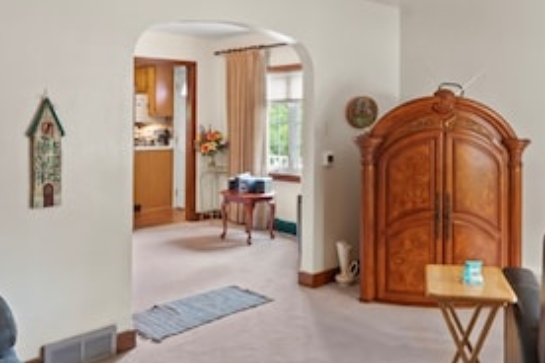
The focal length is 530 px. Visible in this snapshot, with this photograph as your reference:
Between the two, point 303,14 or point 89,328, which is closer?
point 89,328

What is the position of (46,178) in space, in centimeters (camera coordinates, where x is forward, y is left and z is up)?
(311, 122, 4)

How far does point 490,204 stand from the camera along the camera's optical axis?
3946 millimetres

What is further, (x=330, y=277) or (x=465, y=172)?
(x=330, y=277)

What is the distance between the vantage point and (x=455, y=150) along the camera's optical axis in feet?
12.9

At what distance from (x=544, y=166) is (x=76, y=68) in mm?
3605

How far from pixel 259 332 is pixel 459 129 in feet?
6.67

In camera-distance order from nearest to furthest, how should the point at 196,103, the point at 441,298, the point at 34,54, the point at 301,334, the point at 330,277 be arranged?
the point at 441,298 < the point at 34,54 < the point at 301,334 < the point at 330,277 < the point at 196,103

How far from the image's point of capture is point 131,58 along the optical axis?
11.0 ft

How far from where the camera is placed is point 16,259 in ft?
10.1

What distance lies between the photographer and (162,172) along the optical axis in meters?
7.39

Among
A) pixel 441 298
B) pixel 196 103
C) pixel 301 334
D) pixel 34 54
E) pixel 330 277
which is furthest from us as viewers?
pixel 196 103

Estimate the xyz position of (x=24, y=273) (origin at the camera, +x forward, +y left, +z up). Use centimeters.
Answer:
(310, 129, -46)

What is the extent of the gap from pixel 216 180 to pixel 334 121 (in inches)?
125

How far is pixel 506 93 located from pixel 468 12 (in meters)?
0.83

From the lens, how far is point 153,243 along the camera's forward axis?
6.36 m

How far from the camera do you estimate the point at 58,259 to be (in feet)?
10.6

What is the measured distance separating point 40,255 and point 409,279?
2.57 meters

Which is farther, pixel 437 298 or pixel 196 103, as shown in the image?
pixel 196 103

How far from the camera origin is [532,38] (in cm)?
422

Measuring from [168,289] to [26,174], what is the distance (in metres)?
1.97

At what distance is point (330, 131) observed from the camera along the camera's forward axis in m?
4.65

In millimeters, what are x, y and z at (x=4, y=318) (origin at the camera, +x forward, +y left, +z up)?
(2466, 1092, -543)
